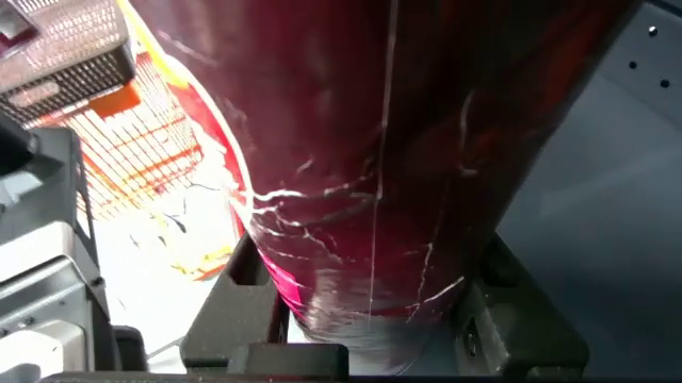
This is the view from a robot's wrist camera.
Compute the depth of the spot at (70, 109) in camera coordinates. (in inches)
~23.8 inches

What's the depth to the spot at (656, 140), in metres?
~0.248 metres

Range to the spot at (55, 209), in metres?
~0.426 metres

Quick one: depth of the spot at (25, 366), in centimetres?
~32.5 centimetres

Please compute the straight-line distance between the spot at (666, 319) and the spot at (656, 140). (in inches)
~5.2 inches

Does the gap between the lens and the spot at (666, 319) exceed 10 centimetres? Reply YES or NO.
YES

